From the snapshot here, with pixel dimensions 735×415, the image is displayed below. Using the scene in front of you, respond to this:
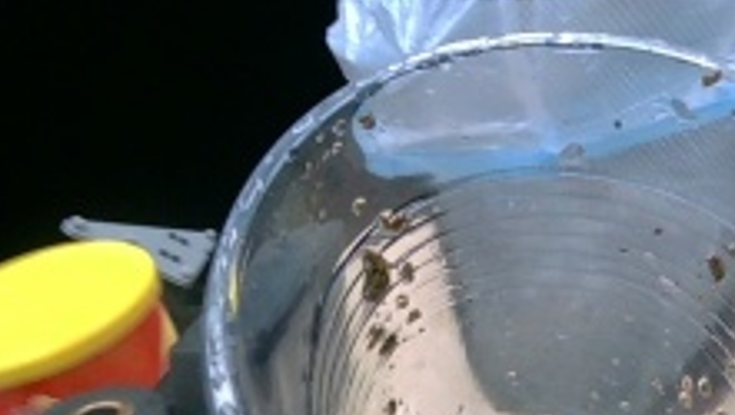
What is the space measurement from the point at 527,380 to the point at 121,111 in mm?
957

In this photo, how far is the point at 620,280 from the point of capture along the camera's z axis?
6.08 inches

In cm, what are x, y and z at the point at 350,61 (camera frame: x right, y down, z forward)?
(-0.6, -6.6, 33.2)

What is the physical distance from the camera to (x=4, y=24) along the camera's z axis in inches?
36.56

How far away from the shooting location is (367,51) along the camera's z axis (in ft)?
1.055

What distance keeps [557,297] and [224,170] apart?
3.326 ft

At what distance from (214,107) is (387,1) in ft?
2.694

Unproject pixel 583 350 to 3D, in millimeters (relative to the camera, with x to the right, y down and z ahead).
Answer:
(49, 33, 158)

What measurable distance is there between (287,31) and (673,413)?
3.459ft

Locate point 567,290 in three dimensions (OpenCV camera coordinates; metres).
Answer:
(0.045, 0.019, 0.159)

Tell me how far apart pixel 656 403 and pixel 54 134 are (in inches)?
38.00

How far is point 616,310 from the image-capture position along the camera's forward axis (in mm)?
156

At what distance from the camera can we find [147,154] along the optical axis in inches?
42.08

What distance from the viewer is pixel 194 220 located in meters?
1.132

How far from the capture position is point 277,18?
1.121m

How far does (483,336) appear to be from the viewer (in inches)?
6.41

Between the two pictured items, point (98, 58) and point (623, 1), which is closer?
point (623, 1)

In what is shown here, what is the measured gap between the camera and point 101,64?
1.001 metres

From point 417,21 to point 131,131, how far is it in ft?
2.679
